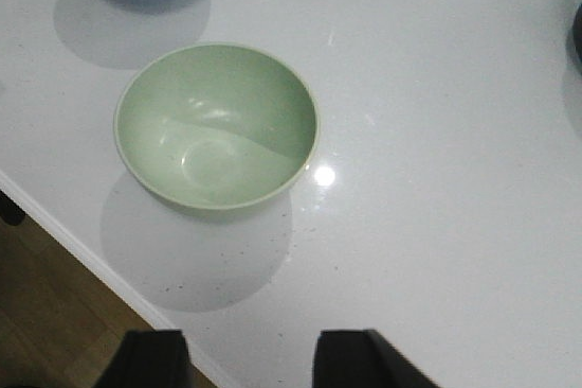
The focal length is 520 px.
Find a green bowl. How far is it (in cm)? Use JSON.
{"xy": [216, 120], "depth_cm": 39.0}
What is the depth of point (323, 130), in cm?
40.9
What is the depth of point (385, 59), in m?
0.44
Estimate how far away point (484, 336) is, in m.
0.34
